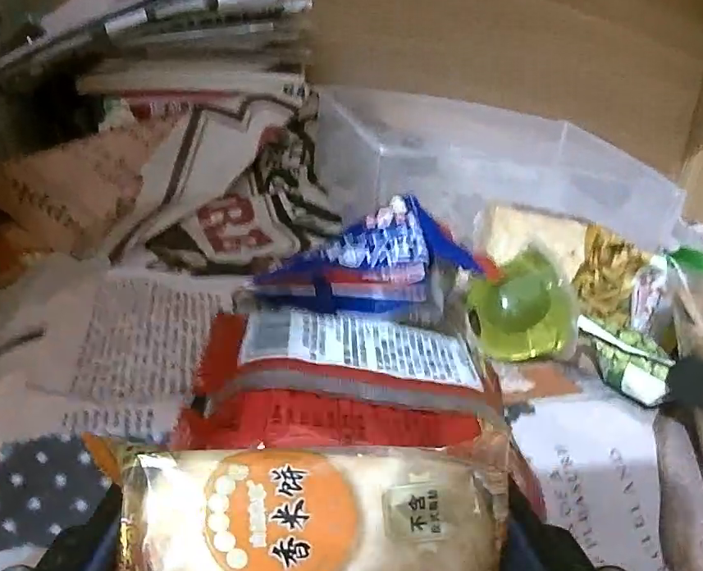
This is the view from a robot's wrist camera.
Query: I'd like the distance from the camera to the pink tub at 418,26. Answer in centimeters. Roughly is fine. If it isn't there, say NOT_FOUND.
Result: NOT_FOUND
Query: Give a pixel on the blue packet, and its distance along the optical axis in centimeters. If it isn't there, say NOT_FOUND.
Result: 366,262, 21 cm
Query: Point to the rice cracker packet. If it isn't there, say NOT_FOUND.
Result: 317,532
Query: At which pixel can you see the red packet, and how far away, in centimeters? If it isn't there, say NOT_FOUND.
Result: 341,405, 14 cm
